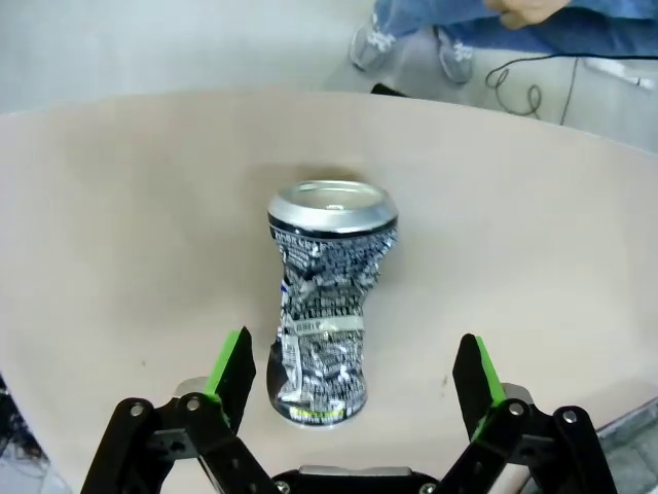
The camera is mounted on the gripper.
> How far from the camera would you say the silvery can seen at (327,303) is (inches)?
Estimated at 6.0 in.
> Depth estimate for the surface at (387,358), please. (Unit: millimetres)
218 mm, roughly.
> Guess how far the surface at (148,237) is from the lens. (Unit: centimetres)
That's 17.0 cm.
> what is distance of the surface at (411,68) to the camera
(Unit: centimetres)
That's 85.1 cm.
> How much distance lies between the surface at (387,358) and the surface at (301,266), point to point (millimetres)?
About 108 mm, straight-line.
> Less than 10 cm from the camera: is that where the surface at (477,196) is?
nope
